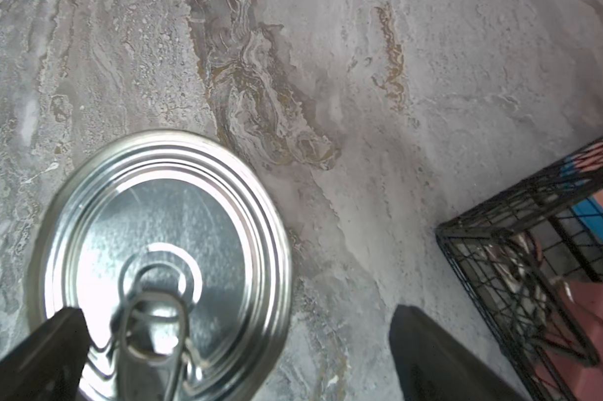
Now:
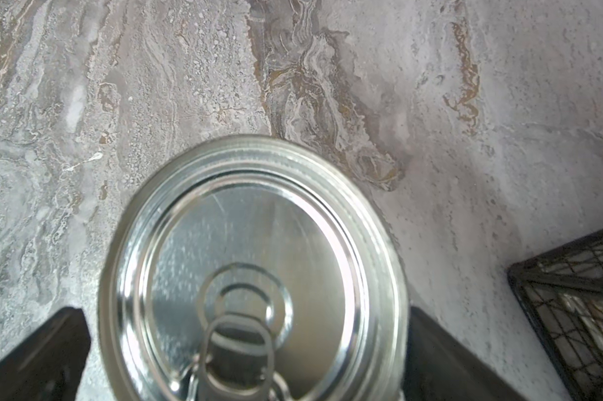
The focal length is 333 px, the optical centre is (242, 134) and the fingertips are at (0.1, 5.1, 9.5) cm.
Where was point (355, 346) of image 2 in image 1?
[253, 306]
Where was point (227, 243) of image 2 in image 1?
[142, 229]
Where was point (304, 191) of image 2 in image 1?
[208, 176]
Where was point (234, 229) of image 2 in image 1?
[148, 216]
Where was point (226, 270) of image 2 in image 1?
[143, 253]
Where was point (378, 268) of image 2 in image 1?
[272, 237]
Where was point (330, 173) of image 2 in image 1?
[229, 157]
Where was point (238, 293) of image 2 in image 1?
[154, 272]
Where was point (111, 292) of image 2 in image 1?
[40, 287]
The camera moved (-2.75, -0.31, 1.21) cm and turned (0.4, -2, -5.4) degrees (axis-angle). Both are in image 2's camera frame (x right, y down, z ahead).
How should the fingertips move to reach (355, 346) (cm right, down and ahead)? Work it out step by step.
Match in image 1: (253, 306)
Lens distortion: small
With the camera's turn undone = (253, 306) rotated by (-0.4, 2, 5.4) degrees = (248, 310)
Shift in x = 248 − 355 = -107 px
Pixels from centre = 248 − 242 = 6 px
Depth = (focal length × move right − pixels from centre × move ahead) ÷ shift = (333 × (-2.75) − 6 × 1.21) ÷ (-107) = (-915.75 − 7.26) ÷ (-107) = -923.01 ÷ (-107) = 8.6 cm
Right of the camera ≈ 2.9 cm
Down from the camera ≈ 5.1 cm
From the fingertips = (right, down, depth) − fingertips = (2.9, 5.1, 8.6) − (0.1, 5.1, 9.5) = (2.8, 0.0, -0.9) cm
Between the fingers? maybe
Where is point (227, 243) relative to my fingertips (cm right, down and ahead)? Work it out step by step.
Match in image 1: (142, 229)
Lens distortion: small
With the camera's turn undone = (142, 229) rotated by (-0.4, 2, 5.4) degrees = (146, 221)
Shift in x = 146 − 227 = -81 px
Pixels from centre = 146 − 242 = -96 px
Depth = (focal length × move right − pixels from centre × move ahead) ÷ shift = (333 × (-2.75) − (-96) × 1.21) ÷ (-81) = (-915.75 − (-116.16)) ÷ (-81) = -799.59 ÷ (-81) = 9.9 cm
Right of the camera ≈ -0.5 cm
Down from the camera ≈ 3.0 cm
From the fingertips = (right, down, depth) − fingertips = (-0.5, 3.0, 9.9) − (0.1, 5.1, 9.5) = (-0.6, -2.1, 0.4) cm
Between the fingers? maybe
